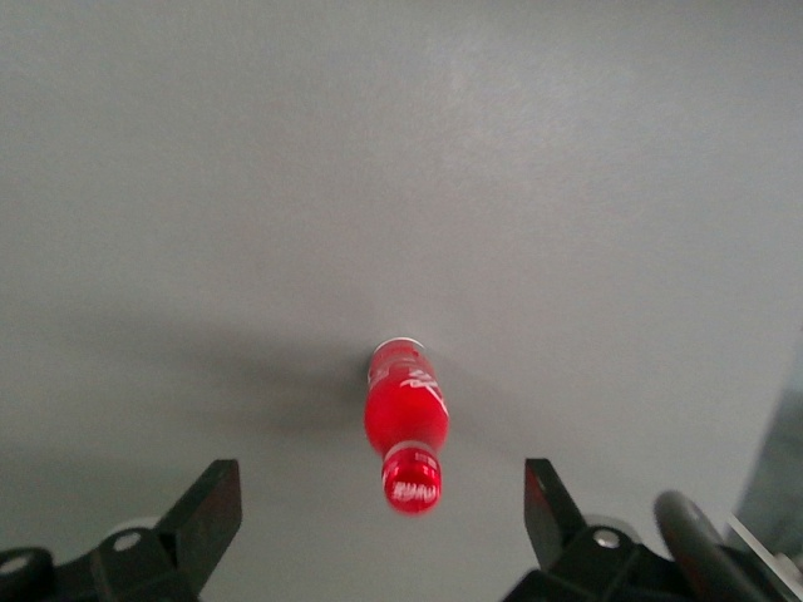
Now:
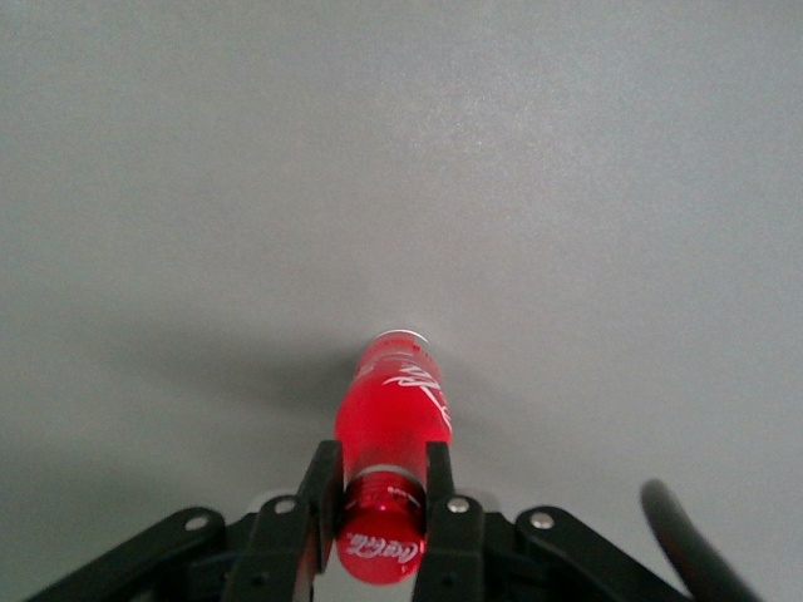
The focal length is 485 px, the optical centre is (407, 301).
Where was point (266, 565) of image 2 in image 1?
on the gripper
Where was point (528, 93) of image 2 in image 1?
[493, 154]
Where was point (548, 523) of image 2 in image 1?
on the gripper
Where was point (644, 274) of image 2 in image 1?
[589, 289]
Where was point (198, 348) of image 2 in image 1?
[239, 362]
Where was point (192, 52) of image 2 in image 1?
[228, 131]
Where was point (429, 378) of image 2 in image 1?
[430, 378]
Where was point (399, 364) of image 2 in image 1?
[407, 369]
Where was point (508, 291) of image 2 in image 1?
[483, 307]
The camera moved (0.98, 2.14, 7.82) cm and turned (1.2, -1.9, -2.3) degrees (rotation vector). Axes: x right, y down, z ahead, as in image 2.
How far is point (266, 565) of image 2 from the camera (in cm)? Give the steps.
In image 1: it moves with the camera, so can't triangulate
Depth by eye ~ 8.2 cm
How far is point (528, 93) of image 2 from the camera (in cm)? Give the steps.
In image 1: (493, 154)
Lens distortion: small
Without the rotation = (493, 154) rotated by (-1.2, 1.9, 2.3) degrees = (515, 168)
Parallax in y = 168 - 93 = 75 px
Pixels from centre = 168 - 301 = -133 px
Depth = (focal length * move down - pixels from centre * move ahead) / parallax = (485 * 2.14 - (-133) * 7.82) / 75 = (1037.9 - (-1040.06)) / 75 = 2077.96 / 75 = 27.7 cm
